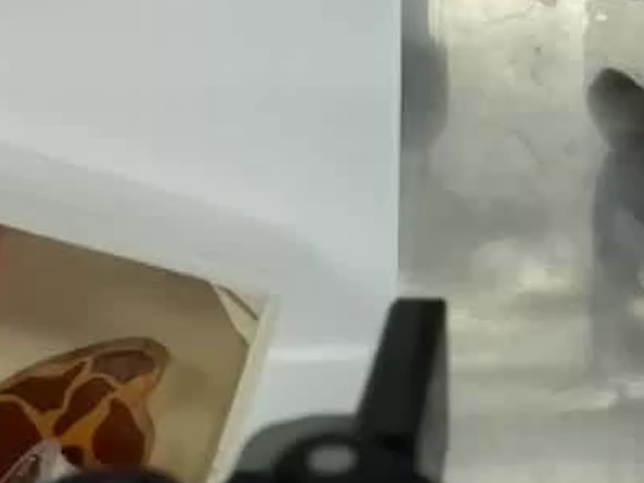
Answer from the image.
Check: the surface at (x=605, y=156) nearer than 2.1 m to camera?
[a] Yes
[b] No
[a]
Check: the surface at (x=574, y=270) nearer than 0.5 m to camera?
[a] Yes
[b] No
[b]
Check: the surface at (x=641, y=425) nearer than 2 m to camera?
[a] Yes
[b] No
[a]
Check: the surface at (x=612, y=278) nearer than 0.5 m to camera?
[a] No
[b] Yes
[a]
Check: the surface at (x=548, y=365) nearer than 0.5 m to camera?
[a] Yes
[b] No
[b]
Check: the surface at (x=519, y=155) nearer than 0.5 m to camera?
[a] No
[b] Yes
[a]
